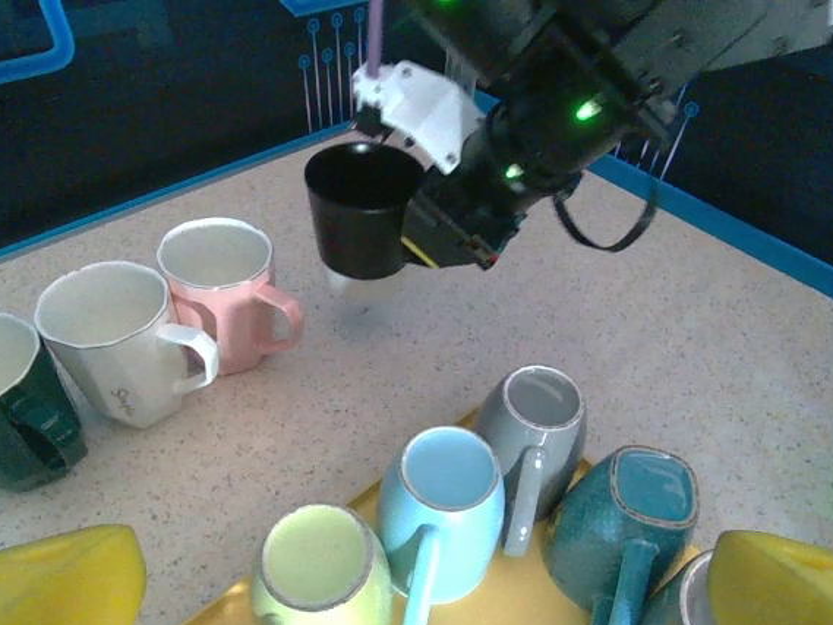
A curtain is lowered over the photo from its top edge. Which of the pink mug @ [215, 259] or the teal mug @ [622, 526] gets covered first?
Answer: the pink mug
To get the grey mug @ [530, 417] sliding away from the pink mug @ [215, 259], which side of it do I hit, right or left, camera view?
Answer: left
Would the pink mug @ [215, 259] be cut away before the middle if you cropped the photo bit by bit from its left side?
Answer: yes
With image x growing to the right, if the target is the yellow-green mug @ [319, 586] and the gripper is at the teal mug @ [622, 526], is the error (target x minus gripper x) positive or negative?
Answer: negative
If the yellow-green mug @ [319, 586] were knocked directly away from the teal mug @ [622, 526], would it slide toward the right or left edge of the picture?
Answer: left
